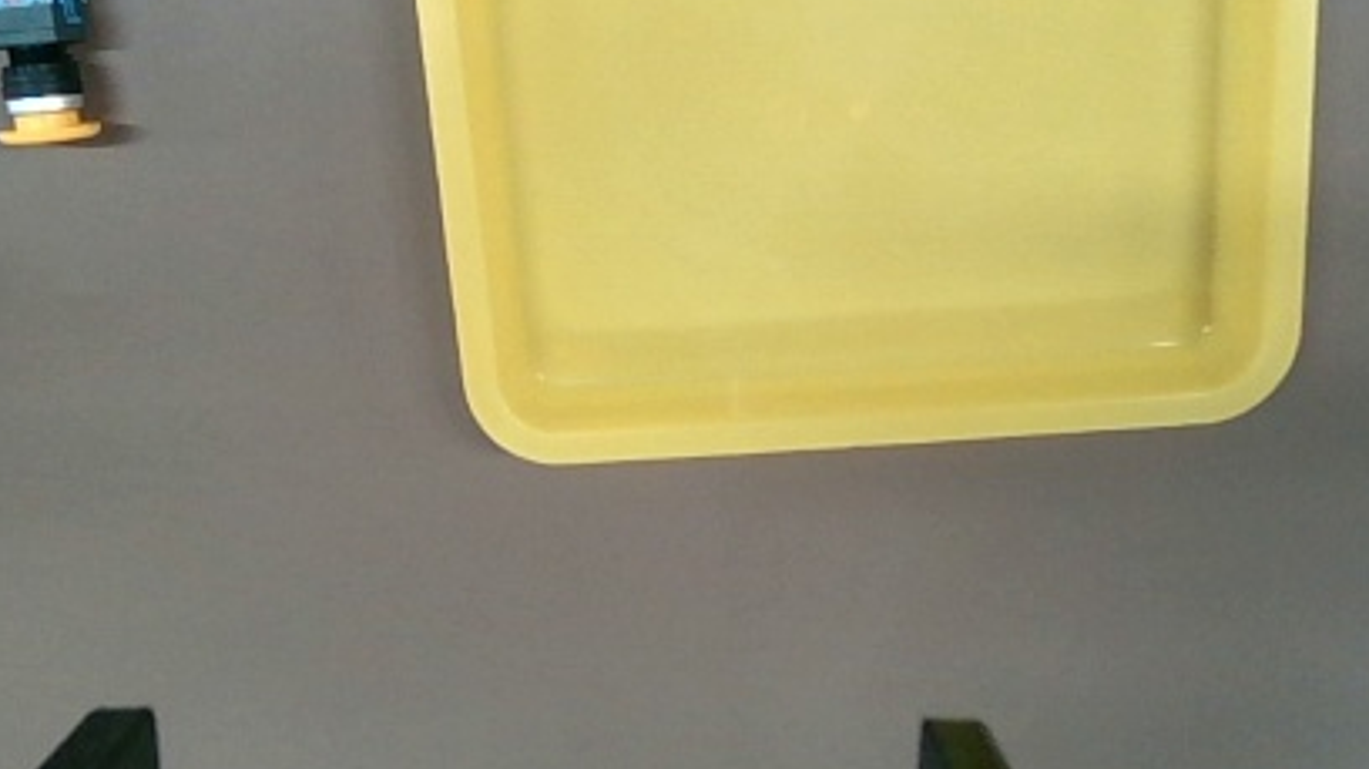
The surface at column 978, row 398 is 0.9 inches above the tabletop.
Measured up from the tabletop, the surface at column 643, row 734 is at 0.0 inches.
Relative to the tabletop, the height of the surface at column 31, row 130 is 0.9 inches.
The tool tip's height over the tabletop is 14.8 inches.
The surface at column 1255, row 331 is 1.0 inches above the tabletop.
